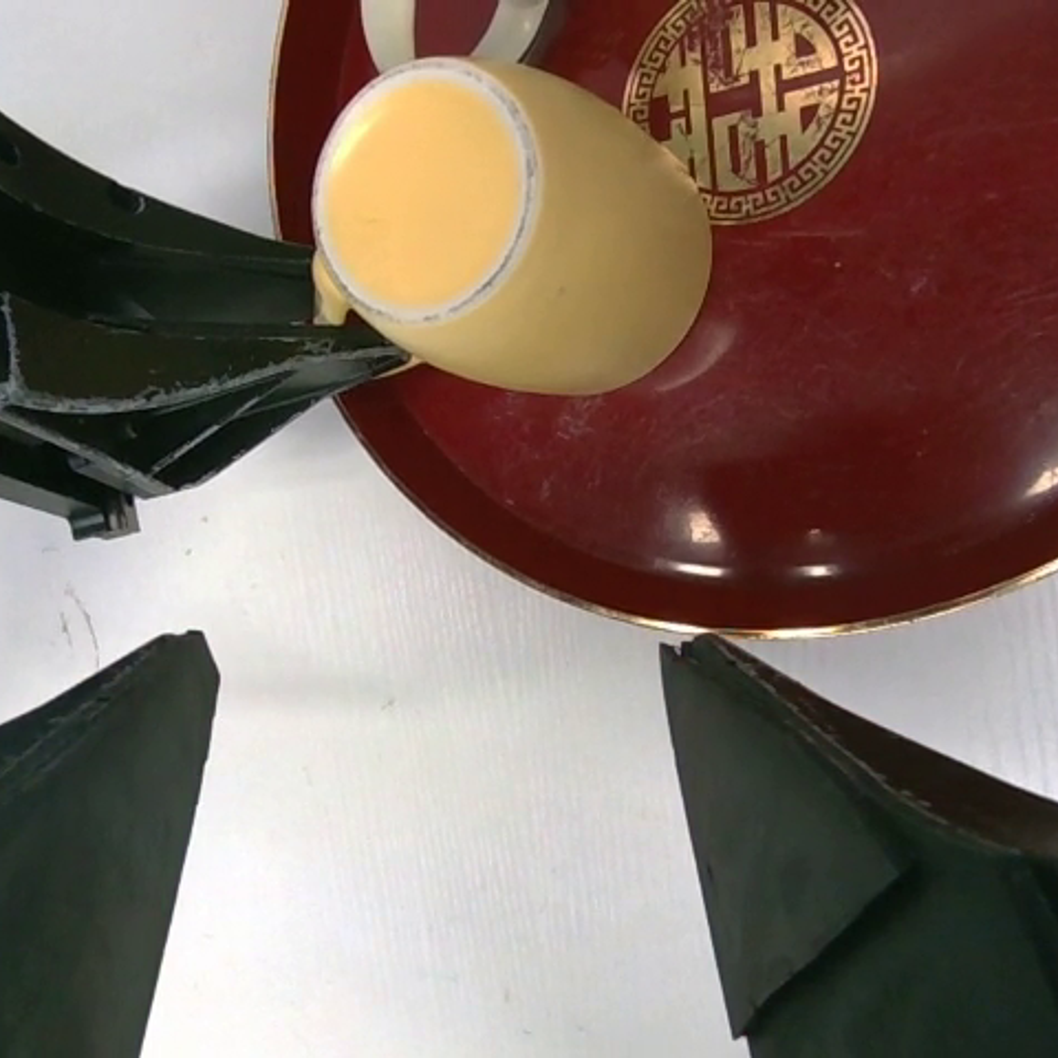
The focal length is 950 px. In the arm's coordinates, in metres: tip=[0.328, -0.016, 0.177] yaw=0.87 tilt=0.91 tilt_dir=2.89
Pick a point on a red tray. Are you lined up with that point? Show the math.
Red tray: pixel (1043, 188)
Where the gripper would land if lowered straight down: (697, 557)
Offset right in the picture: about 0.086 m
Offset up in the picture: about 0.097 m
Picture right, in the arm's axes = (cos(yaw), sin(yaw)) = (cos(0.87), sin(0.87)) = (0.645, 0.764)
Picture up, in the arm's axes = (-sin(yaw), cos(yaw)) = (-0.764, 0.645)
Move = offset right * picture right + offset up * picture up = 0.086 * (0.645, 0.764) + 0.097 * (-0.764, 0.645) = (-0.019, 0.128) m
Target = tip + move = (0.328, -0.016) + (-0.019, 0.128) = (0.309, 0.112) m
Distance to move = sqrt((-0.019)^2 + 0.128^2) = 0.129 m
Lined up (within 0.02 m)? 0.129 >= 0.02, so no
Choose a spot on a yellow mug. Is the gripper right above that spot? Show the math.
Yellow mug: pixel (510, 214)
Where the gripper would land if lowered straight down: (697, 557)
Offset right in the picture: about -0.014 m
Offset up in the picture: about 0.080 m
Picture right, in the arm's axes = (cos(yaw), sin(yaw)) = (cos(0.87), sin(0.87)) = (0.645, 0.764)
Picture up, in the arm's axes = (-sin(yaw), cos(yaw)) = (-0.764, 0.645)
Move = offset right * picture right + offset up * picture up = -0.014 * (0.645, 0.764) + 0.080 * (-0.764, 0.645) = (-0.070, 0.041) m
Target = tip + move = (0.328, -0.016) + (-0.070, 0.041) = (0.258, 0.025) m
Distance to move = sqrt((-0.070)^2 + 0.041^2) = 0.081 m
Lined up (within 0.02 m)? 0.081 >= 0.02, so no
